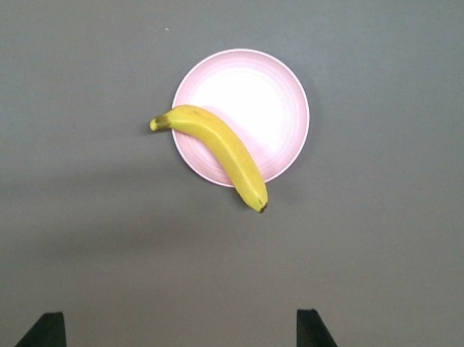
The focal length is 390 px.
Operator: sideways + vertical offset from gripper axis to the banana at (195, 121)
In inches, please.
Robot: left: 0.1 inches / up: 3.5 inches
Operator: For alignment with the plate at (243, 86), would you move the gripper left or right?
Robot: right
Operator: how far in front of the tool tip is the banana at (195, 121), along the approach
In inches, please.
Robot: about 15.4 inches
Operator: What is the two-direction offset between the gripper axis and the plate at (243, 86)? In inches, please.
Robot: right: 2.6 inches / up: 5.5 inches
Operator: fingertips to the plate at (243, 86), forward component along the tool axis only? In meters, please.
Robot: about 0.419 meters
